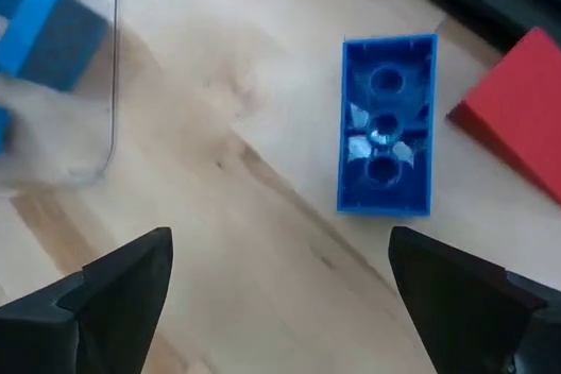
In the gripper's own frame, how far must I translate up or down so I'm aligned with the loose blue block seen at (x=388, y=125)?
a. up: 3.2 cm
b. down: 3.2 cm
a.

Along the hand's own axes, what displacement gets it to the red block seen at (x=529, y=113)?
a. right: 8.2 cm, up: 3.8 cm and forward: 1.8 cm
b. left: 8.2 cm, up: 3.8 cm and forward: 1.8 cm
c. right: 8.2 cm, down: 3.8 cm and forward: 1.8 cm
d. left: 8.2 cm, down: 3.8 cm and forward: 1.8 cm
a.

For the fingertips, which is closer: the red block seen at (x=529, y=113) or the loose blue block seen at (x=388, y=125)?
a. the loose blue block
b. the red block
a.

